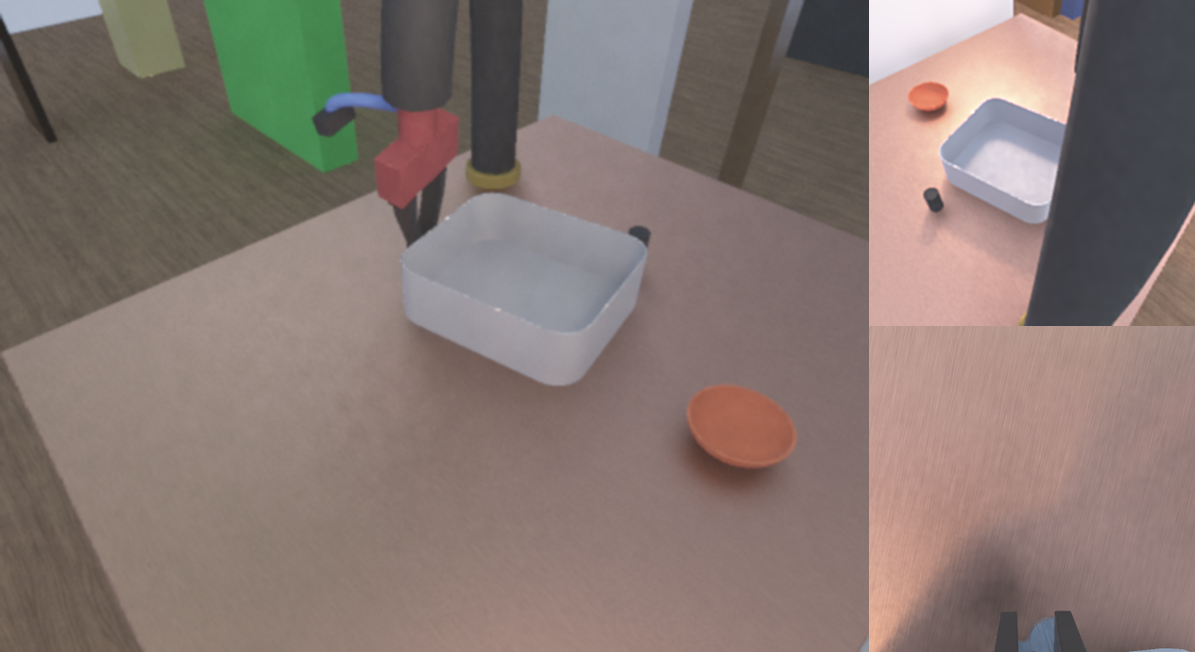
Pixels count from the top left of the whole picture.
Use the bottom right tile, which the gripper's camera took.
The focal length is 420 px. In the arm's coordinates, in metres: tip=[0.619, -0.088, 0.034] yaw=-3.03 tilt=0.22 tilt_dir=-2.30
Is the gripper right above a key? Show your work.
Key: pixel (1039, 637)
Going straight down, the gripper lands at: (1023, 610)
Offset right in the picture ≈ 0.008 m
Offset up in the picture ≈ -0.013 m
Picture right, in the arm's axes = (cos(yaw), sin(yaw)) = (cos(-3.03), sin(-3.03)) = (-0.994, -0.111)
Picture up, in the arm's axes = (-sin(yaw), cos(yaw)) = (0.111, -0.994)
Move = offset right * picture right + offset up * picture up = 0.008 * (-0.994, -0.111) + (-0.013) * (0.111, -0.994) = (-0.009, 0.012) m
New position = tip + move = (0.619, -0.088) + (-0.009, 0.012) = (0.610, -0.076) m
Length of the move = sqrt((-0.009)^2 + 0.012^2) = 0.015 m
Lined up (within 0.02 m)? 0.015 < 0.02, so yes
